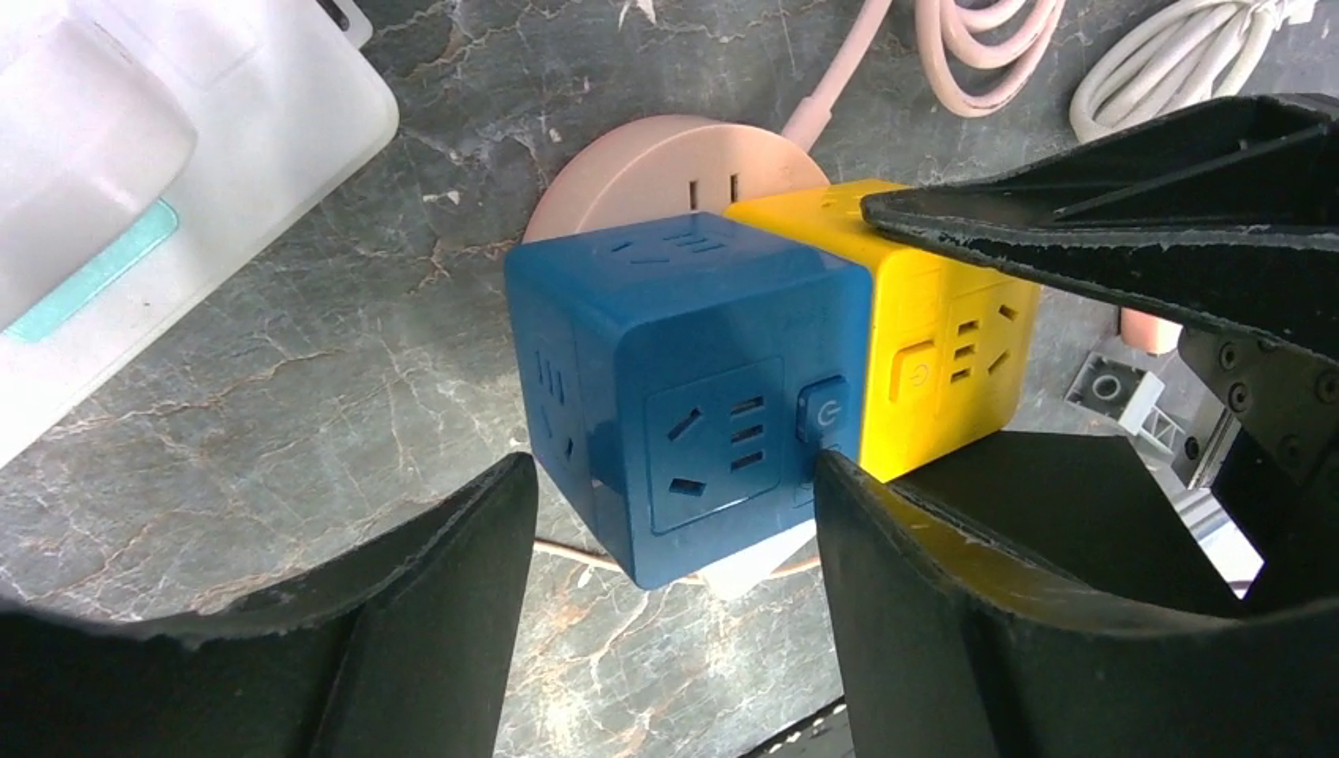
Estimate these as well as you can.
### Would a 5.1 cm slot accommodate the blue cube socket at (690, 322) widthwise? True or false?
False.

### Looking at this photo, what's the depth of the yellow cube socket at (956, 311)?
Approx. 15.5 cm.

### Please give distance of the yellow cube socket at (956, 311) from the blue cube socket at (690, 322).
Approx. 7.3 cm.

